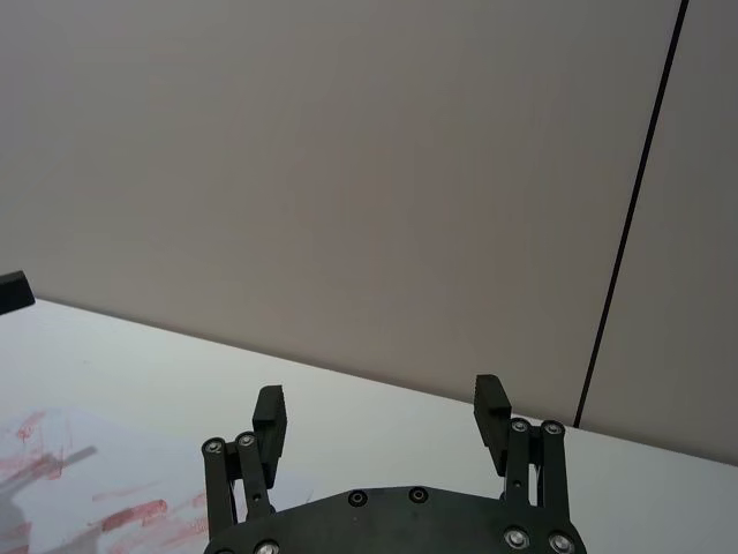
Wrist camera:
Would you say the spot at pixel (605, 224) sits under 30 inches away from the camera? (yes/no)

Yes.

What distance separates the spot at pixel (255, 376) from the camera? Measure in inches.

About 19.0 inches from the camera.

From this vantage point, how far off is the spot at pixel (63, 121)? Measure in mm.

It's about 525 millimeters away.

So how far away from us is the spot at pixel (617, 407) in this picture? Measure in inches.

It's 17.3 inches away.

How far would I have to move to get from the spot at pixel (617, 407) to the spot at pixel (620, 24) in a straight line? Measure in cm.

Around 34.1 centimeters, point to point.

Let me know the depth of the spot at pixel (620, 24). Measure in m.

Estimated at 0.352 meters.

